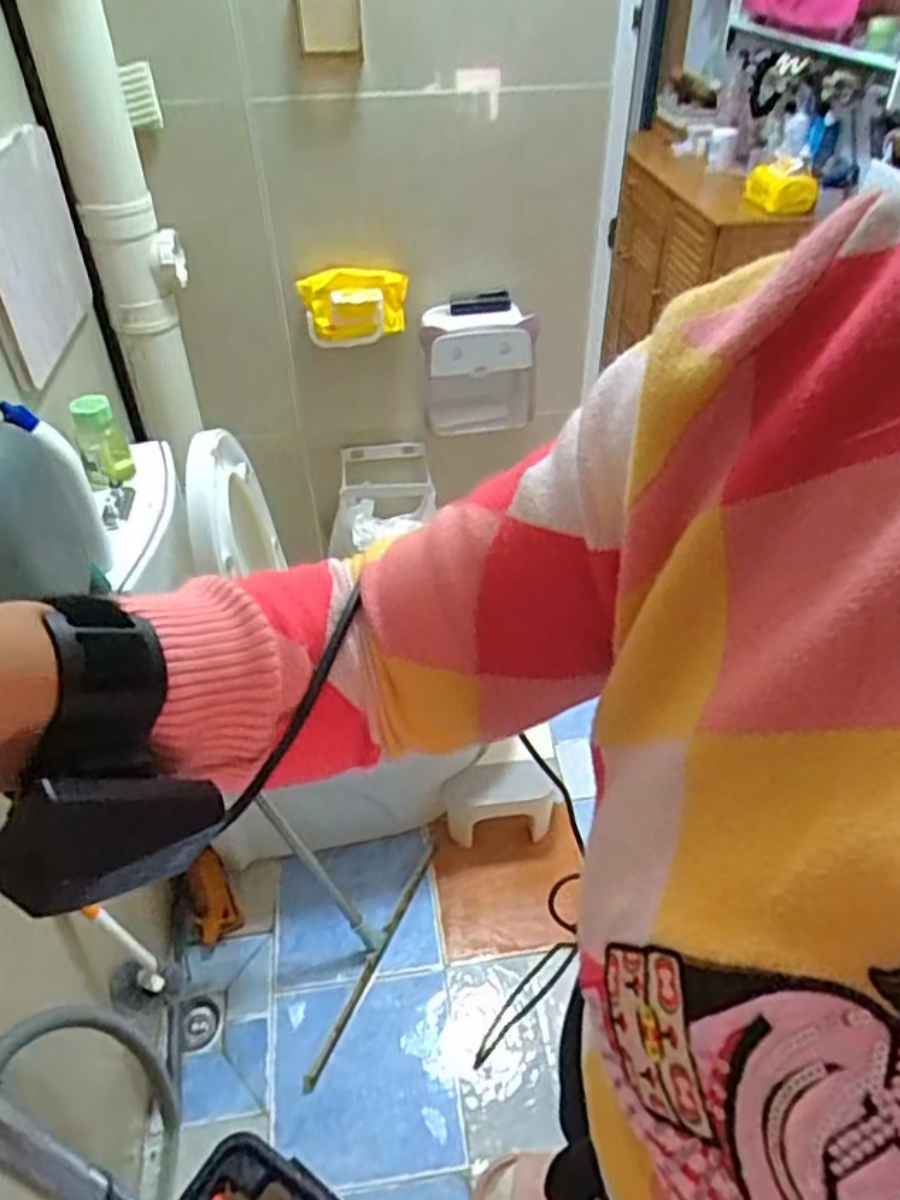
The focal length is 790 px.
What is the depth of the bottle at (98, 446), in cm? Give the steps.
Opposite edges: (85, 394), (118, 486)
Physical size ≈ 14.4 cm
Size in the image = √((118 - 85)² + (486 - 394)²) = 98 px
Distance from the camera = focal length · physical size / size in the image = 790 · 14.4 / 98 = 116.1 cm
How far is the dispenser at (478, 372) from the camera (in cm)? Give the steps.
Opposite edges: (477, 293), (477, 434)
Physical size ≈ 27.2 cm
Size in the image = 434 - 293 = 141 px
Distance from the camera = focal length · physical size / size in the image = 790 · 27.2 / 141 = 152.4 cm
